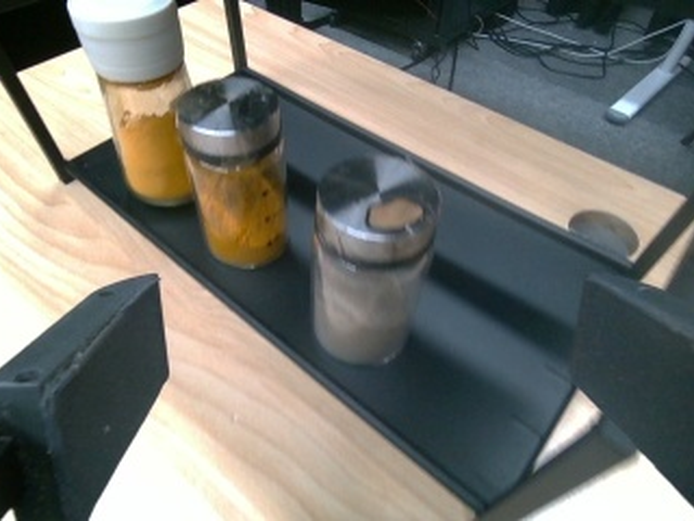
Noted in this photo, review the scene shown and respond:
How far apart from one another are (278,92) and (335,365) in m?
0.311

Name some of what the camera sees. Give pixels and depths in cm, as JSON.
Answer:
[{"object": "round grey cap", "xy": [603, 231], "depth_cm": 37.5}]

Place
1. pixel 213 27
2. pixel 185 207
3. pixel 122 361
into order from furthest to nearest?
pixel 213 27 > pixel 185 207 > pixel 122 361

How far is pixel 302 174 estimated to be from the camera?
15.40 inches

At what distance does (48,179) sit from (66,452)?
406 mm

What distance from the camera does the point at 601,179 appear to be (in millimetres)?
416

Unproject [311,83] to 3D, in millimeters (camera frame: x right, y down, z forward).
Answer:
(-39, -191, 509)

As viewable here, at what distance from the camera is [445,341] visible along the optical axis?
0.956 feet

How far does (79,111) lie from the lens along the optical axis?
453 millimetres

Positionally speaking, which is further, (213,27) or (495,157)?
(213,27)

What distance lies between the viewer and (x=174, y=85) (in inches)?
11.57

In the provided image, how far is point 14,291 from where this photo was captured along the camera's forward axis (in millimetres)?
313

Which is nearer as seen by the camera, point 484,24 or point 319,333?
point 319,333

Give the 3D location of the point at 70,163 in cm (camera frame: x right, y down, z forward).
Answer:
(-22.8, -8.0, 37.5)

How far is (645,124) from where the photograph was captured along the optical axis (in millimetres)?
1631

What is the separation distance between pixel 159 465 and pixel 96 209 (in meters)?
0.218

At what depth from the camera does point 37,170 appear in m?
0.395

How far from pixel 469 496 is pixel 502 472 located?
2.3 cm
